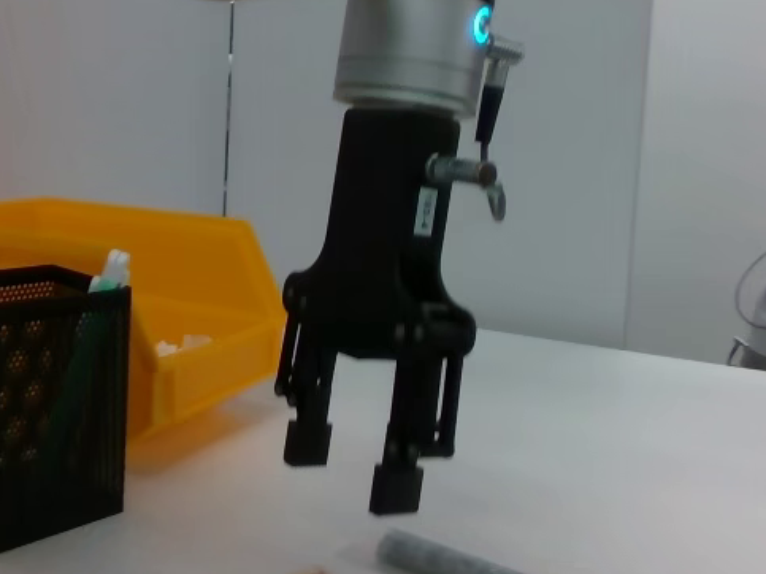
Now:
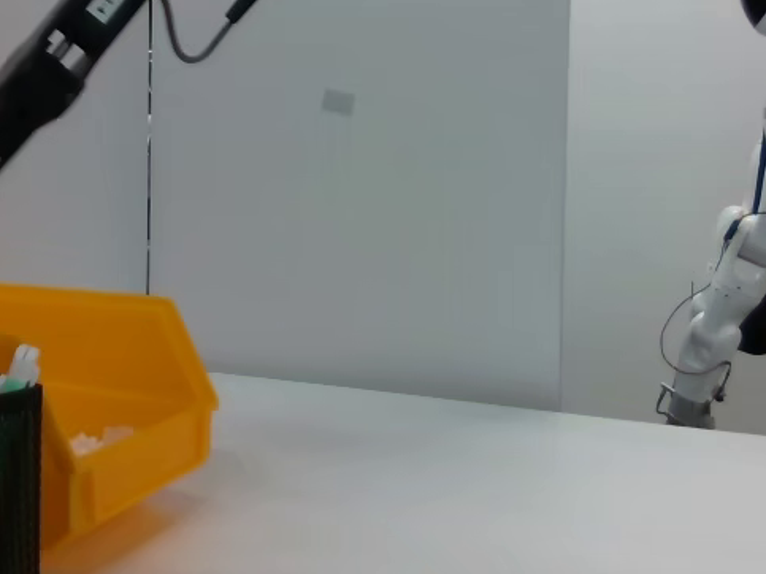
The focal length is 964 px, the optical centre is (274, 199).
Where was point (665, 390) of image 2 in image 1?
[738, 344]
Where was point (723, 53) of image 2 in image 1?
out of view
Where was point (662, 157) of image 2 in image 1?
[751, 108]
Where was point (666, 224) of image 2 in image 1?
[751, 177]
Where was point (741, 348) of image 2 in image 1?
out of view
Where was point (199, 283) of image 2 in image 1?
[273, 212]
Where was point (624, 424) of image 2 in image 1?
[686, 364]
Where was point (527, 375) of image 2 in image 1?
[592, 314]
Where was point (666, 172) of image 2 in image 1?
[755, 123]
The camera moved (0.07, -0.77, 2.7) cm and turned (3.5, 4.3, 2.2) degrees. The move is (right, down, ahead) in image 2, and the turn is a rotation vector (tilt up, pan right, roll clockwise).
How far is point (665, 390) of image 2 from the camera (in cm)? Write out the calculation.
Match in image 1: (738, 344)
Lens distortion: small
Corrected for the turn = (738, 344) rotated by (-3.5, -4.3, -2.2) degrees = (662, 383)
Parallax in y = 383 − 390 = -7 px, too small to triangulate
Depth by eye ≈ 191.1 cm
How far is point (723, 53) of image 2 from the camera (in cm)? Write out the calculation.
Match in image 1: out of view, so can't triangulate
Depth by eye ≈ 226.2 cm
